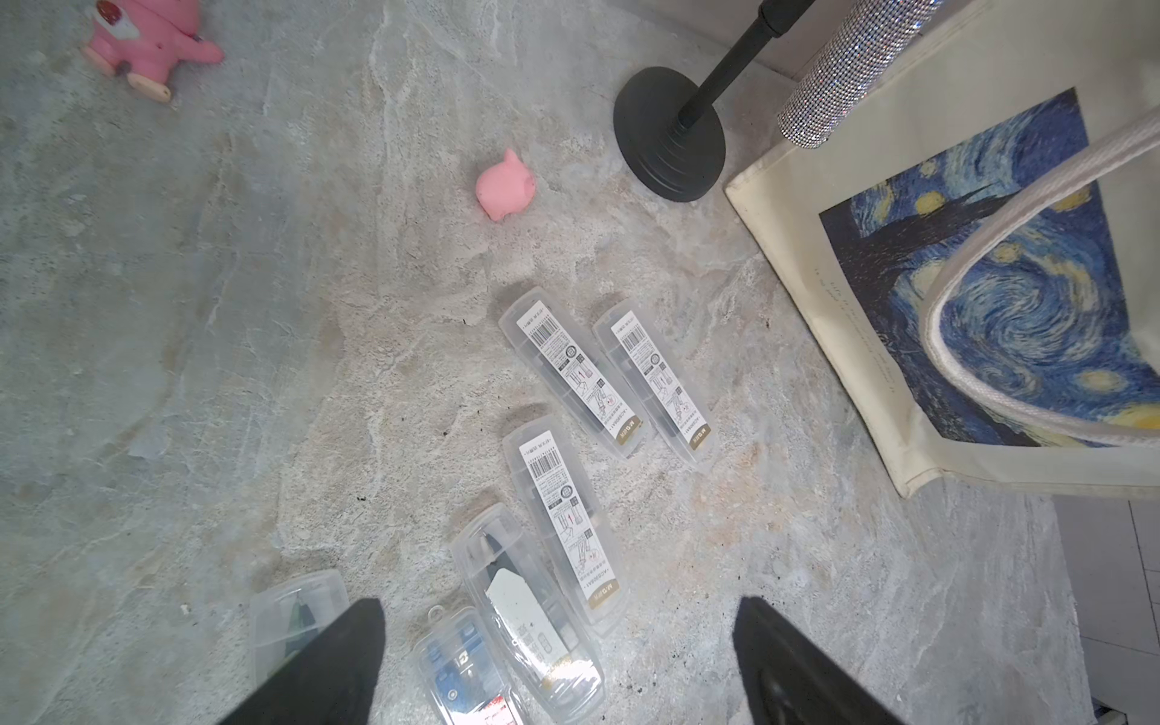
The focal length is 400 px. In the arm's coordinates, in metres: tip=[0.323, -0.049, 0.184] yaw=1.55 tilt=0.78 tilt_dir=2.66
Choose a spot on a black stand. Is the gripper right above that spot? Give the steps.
Black stand: at (666, 124)
Going straight down, the gripper lands at: (452, 527)
Gap right in the picture: about 0.161 m
Gap up in the picture: about 0.305 m
Picture right, in the arm's axes = (cos(yaw), sin(yaw)) = (cos(1.55), sin(1.55)) = (0.021, 1.000)
Picture up, in the arm's axes = (-sin(yaw), cos(yaw)) = (-1.000, 0.021)
Move = gap right * picture right + gap up * picture up = 0.161 * (0.021, 1.000) + 0.305 * (-1.000, 0.021) = (-0.302, 0.167) m
New position = tip + move = (0.323, -0.049) + (-0.302, 0.167) = (0.021, 0.118) m
Distance to move = sqrt((-0.302)^2 + 0.167^2) = 0.345 m
Lined up (within 0.02 m)? 0.345 >= 0.02, so no
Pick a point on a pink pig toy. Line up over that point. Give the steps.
Pink pig toy: at (505, 187)
Going straight down, the gripper lands at: (452, 527)
Gap right in the picture: about 0.020 m
Gap up in the picture: about 0.208 m
Picture right, in the arm's axes = (cos(yaw), sin(yaw)) = (cos(1.55), sin(1.55)) = (0.021, 1.000)
Picture up, in the arm's axes = (-sin(yaw), cos(yaw)) = (-1.000, 0.021)
Move = gap right * picture right + gap up * picture up = 0.020 * (0.021, 1.000) + 0.208 * (-1.000, 0.021) = (-0.208, 0.024) m
New position = tip + move = (0.323, -0.049) + (-0.208, 0.024) = (0.115, -0.025) m
Distance to move = sqrt((-0.208)^2 + 0.024^2) = 0.209 m
Lined up already (within 0.02 m)? 0.209 >= 0.02, so no
